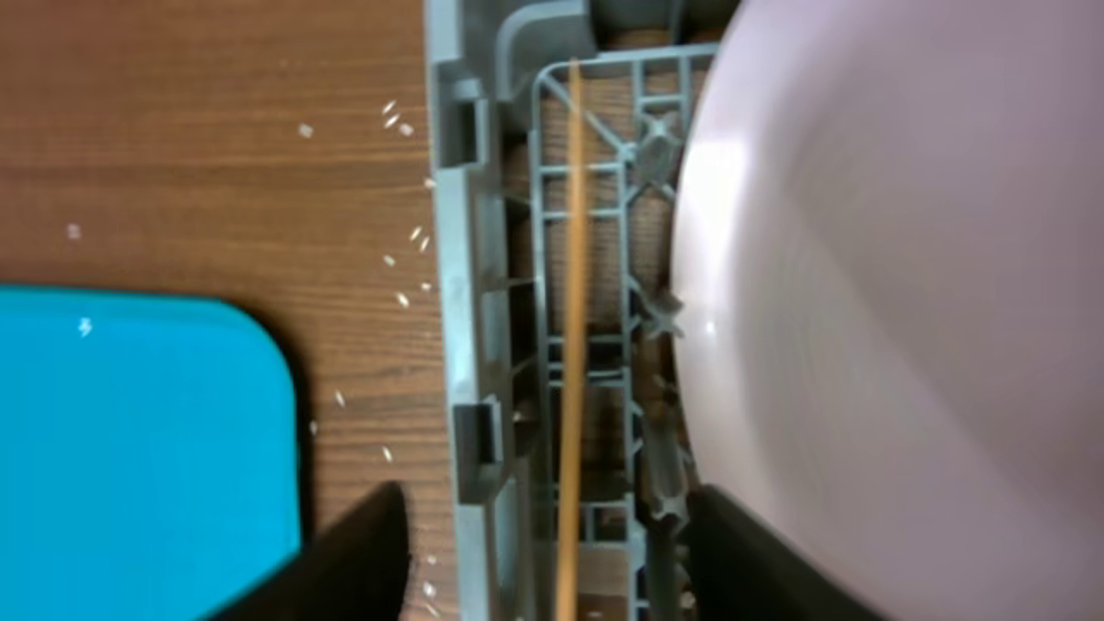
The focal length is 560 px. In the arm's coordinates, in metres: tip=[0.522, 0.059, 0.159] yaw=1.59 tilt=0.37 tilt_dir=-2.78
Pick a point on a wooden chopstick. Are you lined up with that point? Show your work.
Wooden chopstick: at (573, 395)
Where the gripper would land: (592, 363)
Error right in the picture: about -0.007 m
Error up in the picture: about -0.012 m
Picture right, in the arm's axes = (cos(yaw), sin(yaw)) = (cos(1.59), sin(1.59)) = (-0.019, 1.000)
Picture up, in the arm's axes = (-sin(yaw), cos(yaw)) = (-1.000, -0.019)
Move = error right * picture right + error up * picture up = -0.007 * (-0.019, 1.000) + (-0.012) * (-1.000, -0.019) = (0.012, -0.007) m
Goal = tip + move = (0.522, 0.059) + (0.012, -0.007) = (0.534, 0.052) m
Length of the move = sqrt(0.012^2 + (-0.007)^2) = 0.014 m
Lined up (within 0.02 m)? 0.014 < 0.02, so yes
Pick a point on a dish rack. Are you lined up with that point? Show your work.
Dish rack: at (501, 43)
Where the gripper would land: (592, 363)
Error right in the picture: about -0.029 m
Error up in the picture: about 0.116 m
Picture right, in the arm's axes = (cos(yaw), sin(yaw)) = (cos(1.59), sin(1.59)) = (-0.019, 1.000)
Picture up, in the arm's axes = (-sin(yaw), cos(yaw)) = (-1.000, -0.019)
Move = error right * picture right + error up * picture up = -0.029 * (-0.019, 1.000) + 0.116 * (-1.000, -0.019) = (-0.115, -0.031) m
Goal = tip + move = (0.522, 0.059) + (-0.115, -0.031) = (0.407, 0.028) m
Length of the move = sqrt((-0.115)^2 + (-0.031)^2) = 0.119 m
Lined up (within 0.02 m)? 0.119 >= 0.02, so no
